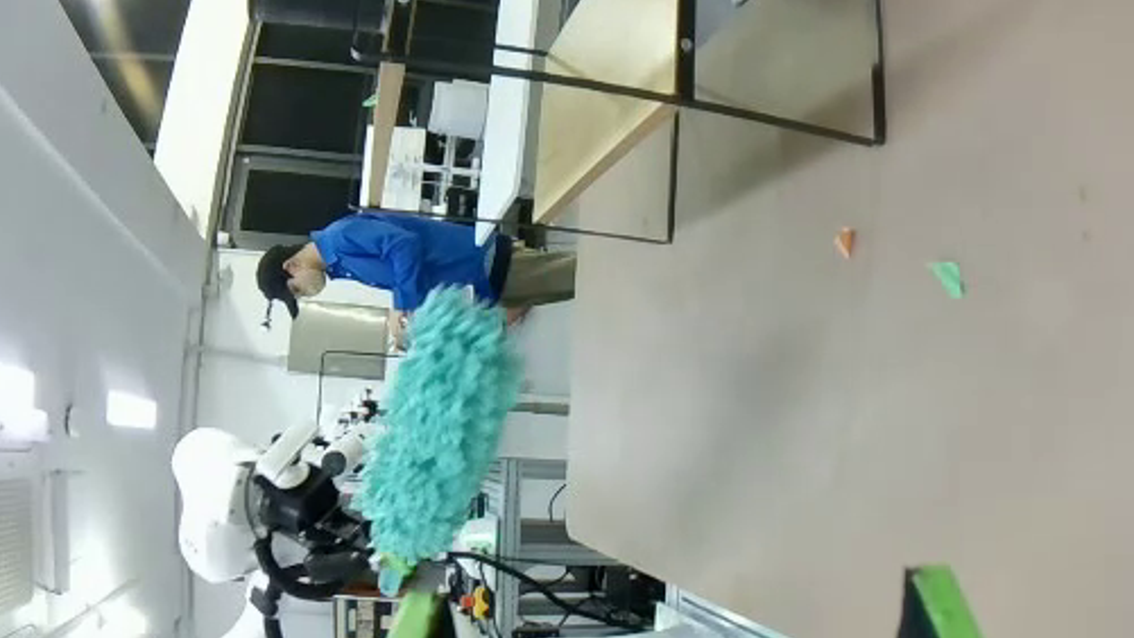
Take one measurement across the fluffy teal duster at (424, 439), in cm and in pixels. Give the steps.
Actual span ≈ 8.8 cm
Endpoints: (386, 427), (492, 460)
Apparent span = √((492 − 386)² + (460 − 427)²) = 111 px
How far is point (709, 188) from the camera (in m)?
0.821
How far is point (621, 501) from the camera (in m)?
1.023
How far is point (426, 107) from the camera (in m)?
4.565
